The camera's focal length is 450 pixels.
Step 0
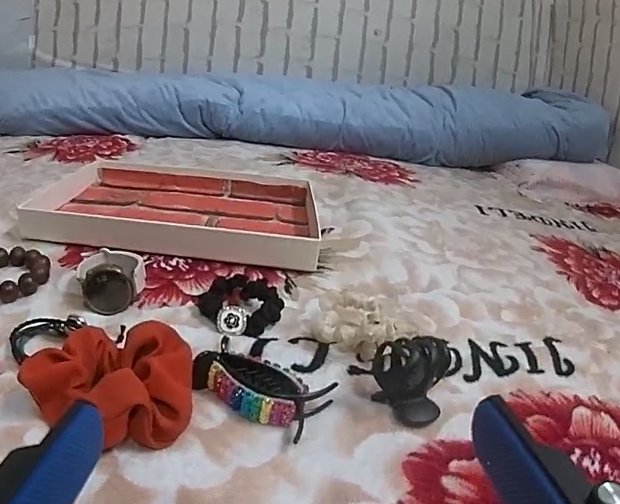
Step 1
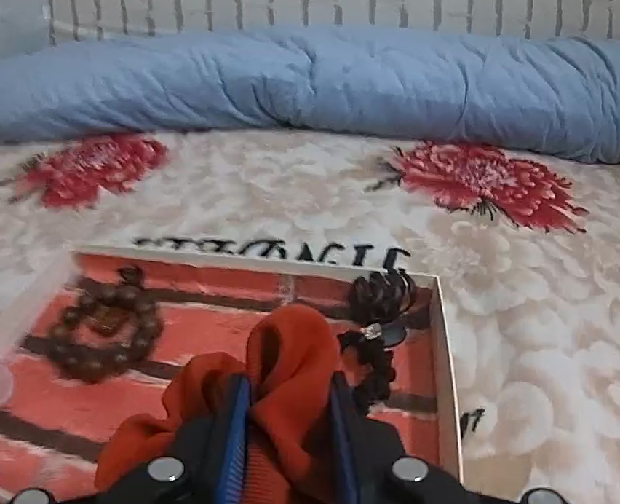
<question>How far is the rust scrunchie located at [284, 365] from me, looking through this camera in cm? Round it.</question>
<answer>11</answer>
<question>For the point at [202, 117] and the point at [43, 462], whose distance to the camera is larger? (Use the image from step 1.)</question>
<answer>point at [202, 117]</answer>
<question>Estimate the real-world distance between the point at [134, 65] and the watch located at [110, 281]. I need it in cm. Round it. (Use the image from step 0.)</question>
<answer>125</answer>
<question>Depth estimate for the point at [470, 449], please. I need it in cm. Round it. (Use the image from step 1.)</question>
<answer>25</answer>
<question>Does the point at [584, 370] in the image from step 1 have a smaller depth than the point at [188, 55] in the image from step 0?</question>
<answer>yes</answer>
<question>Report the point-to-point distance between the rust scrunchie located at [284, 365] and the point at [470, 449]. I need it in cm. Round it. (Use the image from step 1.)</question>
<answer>20</answer>
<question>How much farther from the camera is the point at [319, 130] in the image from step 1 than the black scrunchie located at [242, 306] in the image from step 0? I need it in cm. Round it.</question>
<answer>34</answer>
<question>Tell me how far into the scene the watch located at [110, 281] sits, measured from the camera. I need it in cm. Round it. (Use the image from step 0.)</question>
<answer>33</answer>
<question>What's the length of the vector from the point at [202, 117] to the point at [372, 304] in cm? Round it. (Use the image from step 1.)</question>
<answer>53</answer>
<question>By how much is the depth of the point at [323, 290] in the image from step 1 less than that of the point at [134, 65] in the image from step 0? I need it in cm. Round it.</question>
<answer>96</answer>
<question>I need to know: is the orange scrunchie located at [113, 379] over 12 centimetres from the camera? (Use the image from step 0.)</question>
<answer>yes</answer>
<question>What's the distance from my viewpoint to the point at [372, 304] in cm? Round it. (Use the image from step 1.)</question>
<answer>31</answer>
